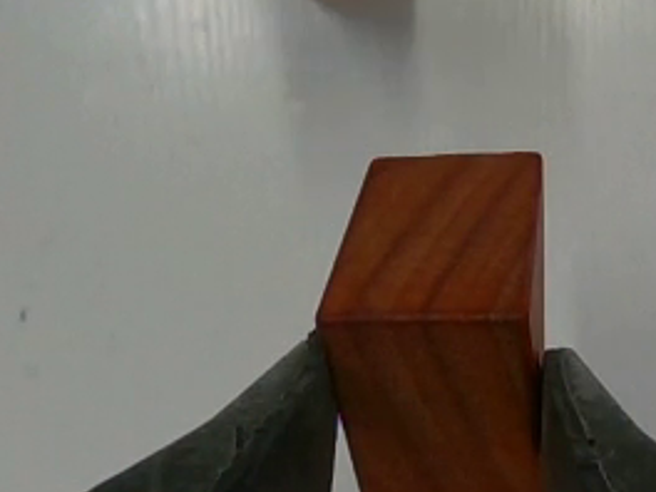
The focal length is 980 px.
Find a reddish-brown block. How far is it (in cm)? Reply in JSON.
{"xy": [441, 334], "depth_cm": 13.6}
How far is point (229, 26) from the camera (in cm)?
26.8
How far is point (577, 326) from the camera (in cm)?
26.9
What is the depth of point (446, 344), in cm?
13.7
